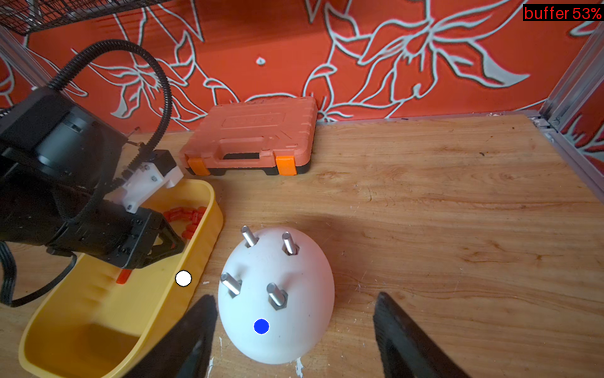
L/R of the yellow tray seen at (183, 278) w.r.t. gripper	Left
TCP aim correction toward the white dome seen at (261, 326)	Left by 2.7 centimeters; down by 7.7 centimeters
